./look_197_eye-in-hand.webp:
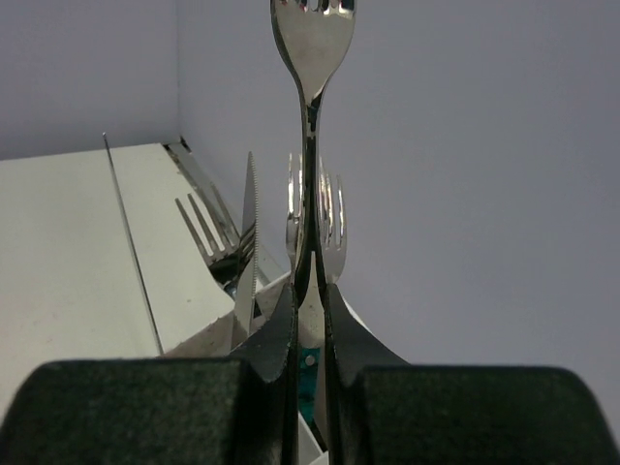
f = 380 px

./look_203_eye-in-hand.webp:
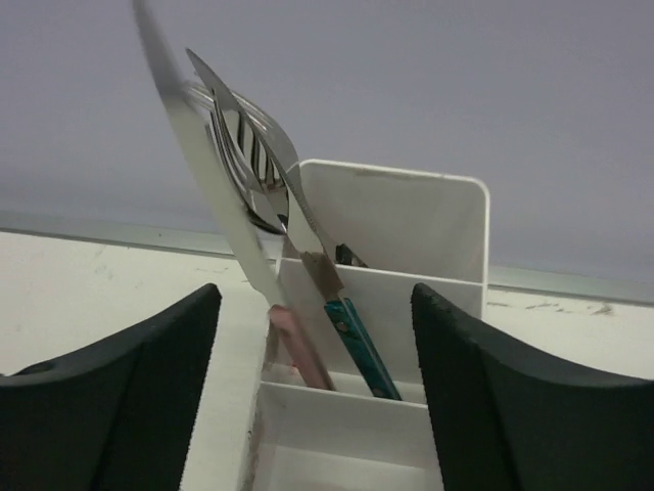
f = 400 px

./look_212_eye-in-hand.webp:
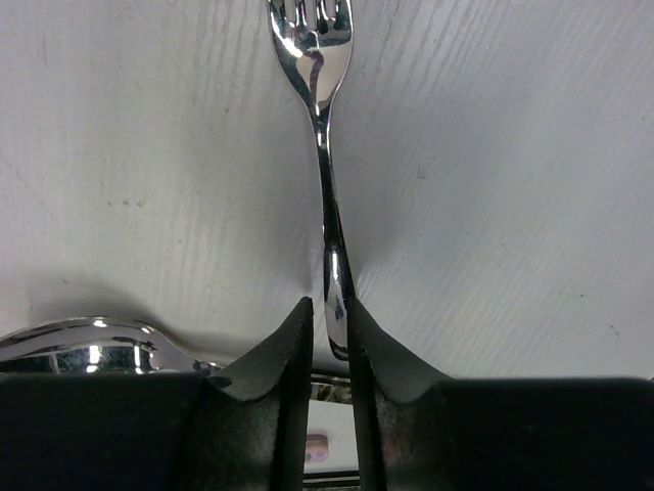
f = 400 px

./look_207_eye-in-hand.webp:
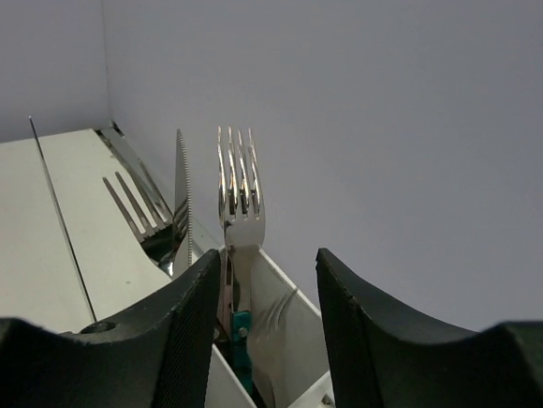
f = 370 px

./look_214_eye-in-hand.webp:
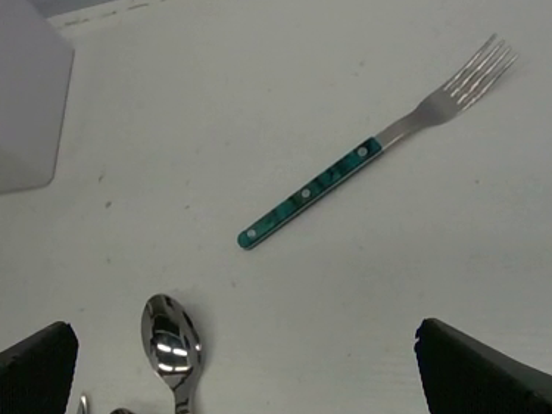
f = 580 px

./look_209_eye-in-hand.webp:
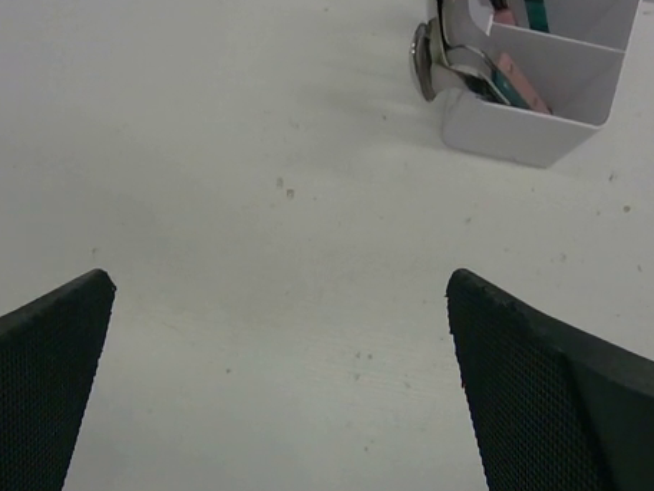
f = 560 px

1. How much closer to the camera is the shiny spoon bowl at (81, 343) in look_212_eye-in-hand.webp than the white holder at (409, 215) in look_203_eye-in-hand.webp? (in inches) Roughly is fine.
3 inches
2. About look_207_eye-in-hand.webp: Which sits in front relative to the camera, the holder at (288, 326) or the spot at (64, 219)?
The holder at (288, 326)
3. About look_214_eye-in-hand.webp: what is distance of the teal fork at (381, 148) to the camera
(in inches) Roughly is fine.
15 inches
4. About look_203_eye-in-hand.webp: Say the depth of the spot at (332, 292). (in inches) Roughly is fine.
7 inches
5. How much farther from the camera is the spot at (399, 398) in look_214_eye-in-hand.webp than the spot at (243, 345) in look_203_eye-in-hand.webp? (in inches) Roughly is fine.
2 inches
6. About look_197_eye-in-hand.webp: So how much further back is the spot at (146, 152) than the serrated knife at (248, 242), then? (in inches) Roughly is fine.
13 inches
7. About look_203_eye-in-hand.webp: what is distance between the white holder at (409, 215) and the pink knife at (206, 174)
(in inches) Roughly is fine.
4 inches
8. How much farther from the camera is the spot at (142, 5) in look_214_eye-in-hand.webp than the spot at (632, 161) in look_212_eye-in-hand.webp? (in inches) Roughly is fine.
16 inches
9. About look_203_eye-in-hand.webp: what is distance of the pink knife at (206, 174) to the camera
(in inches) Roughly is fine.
6 inches
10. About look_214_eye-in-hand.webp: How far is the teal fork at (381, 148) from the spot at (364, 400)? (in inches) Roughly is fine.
6 inches
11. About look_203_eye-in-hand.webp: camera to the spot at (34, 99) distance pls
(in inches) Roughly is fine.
11 inches
